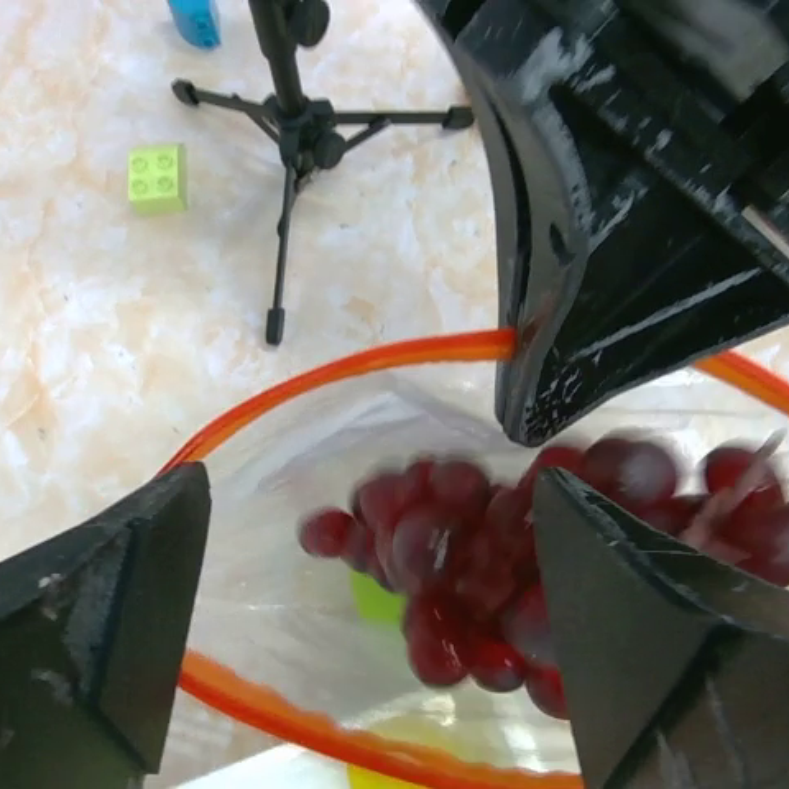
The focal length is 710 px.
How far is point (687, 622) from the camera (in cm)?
7.5
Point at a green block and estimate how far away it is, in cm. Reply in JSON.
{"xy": [156, 176], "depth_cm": 44.4}
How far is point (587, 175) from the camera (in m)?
0.120
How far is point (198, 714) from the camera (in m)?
0.376
